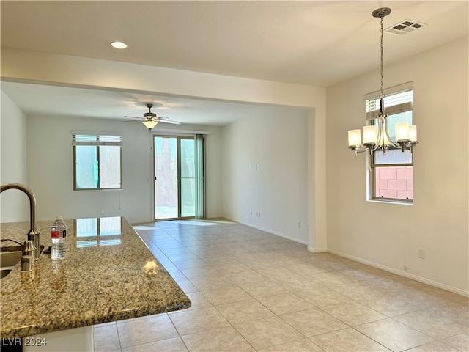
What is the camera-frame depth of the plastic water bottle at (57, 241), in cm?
153.6
